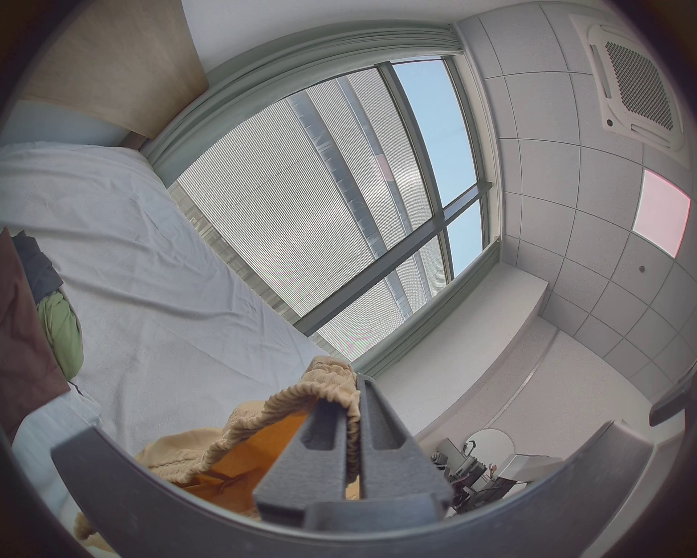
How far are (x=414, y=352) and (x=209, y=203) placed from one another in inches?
93.24

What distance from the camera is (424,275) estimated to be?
190.9cm

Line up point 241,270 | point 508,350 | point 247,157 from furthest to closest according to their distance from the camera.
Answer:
point 508,350
point 241,270
point 247,157

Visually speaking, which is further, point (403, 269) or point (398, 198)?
point (403, 269)

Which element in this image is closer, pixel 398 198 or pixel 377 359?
pixel 398 198

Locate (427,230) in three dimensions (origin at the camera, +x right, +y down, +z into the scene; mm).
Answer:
(736, -456, 1648)

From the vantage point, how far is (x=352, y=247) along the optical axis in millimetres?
1472

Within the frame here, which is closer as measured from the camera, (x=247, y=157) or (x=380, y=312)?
(x=247, y=157)

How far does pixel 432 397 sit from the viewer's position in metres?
1.641

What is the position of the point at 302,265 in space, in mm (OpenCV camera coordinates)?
(-329, -102, 1339)

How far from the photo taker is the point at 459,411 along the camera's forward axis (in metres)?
1.942

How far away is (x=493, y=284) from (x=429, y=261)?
1.206 m

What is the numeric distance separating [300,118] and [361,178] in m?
0.578

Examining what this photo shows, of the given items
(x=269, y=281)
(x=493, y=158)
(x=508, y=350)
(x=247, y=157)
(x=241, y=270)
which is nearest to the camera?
(x=247, y=157)

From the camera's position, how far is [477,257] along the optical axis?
2.088 m

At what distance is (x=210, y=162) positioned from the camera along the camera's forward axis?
0.785 meters

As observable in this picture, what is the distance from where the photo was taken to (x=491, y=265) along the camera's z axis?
2.277m

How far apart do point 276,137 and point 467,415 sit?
3426 millimetres

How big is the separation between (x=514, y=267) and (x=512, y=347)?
1.140m

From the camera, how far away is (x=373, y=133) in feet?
3.748

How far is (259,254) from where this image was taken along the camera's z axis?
115.7 centimetres

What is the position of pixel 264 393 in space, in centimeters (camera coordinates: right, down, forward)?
(-27.8, 37.6, 53.2)

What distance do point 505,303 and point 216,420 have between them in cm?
280.7
